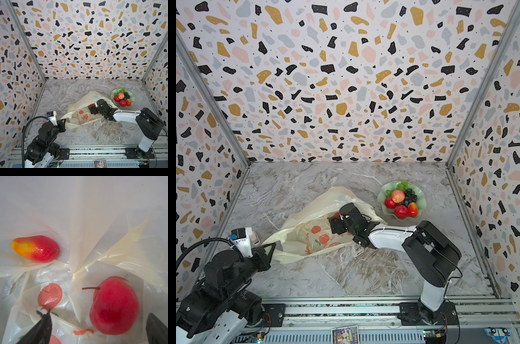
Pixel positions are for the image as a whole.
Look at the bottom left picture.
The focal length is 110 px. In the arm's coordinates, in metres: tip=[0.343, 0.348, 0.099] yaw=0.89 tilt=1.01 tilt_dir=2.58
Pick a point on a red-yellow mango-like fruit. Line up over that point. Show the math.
Red-yellow mango-like fruit: pixel (36, 248)
Where the gripper would land: (109, 323)
Gap right in the picture: about -0.111 m
Gap up in the picture: about 0.096 m
Picture right, in the arm's axes = (cos(yaw), sin(yaw)) = (cos(0.89), sin(0.89)) = (0.629, 0.777)
Picture up, in the arm's axes = (-sin(yaw), cos(yaw)) = (-0.777, 0.629)
Move = gap right * picture right + gap up * picture up = -0.111 * (0.629, 0.777) + 0.096 * (-0.777, 0.629) = (-0.144, -0.026) m
Target = tip + move = (0.343, 0.348) + (-0.144, -0.026) = (0.199, 0.322) m
Length of the move = sqrt((-0.144)^2 + (-0.026)^2) = 0.146 m
Lined up before moving (within 0.02 m)? 0.146 >= 0.02, so no
